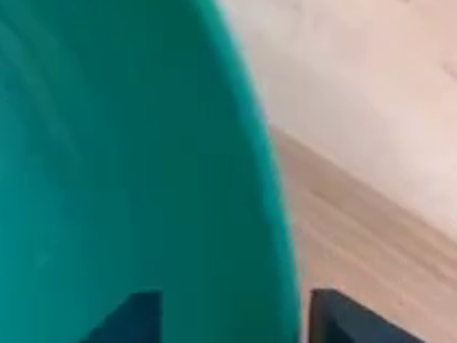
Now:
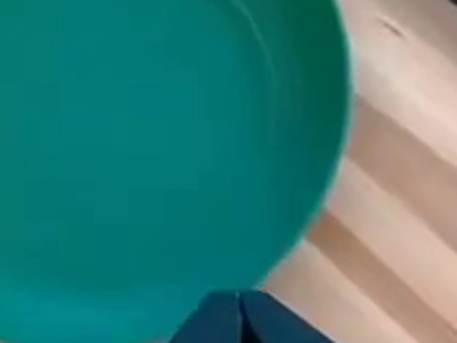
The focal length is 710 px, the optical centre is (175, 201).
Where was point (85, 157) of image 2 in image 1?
out of view
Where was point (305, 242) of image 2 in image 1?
out of view
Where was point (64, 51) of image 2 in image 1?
out of view
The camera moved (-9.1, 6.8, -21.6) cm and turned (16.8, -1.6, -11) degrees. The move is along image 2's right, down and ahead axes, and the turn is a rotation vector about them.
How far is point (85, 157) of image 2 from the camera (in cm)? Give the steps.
In image 1: out of view, so can't triangulate
Depth ≈ 37.4 cm
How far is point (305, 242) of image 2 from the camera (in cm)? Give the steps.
In image 1: out of view, so can't triangulate
Depth ≈ 36.0 cm
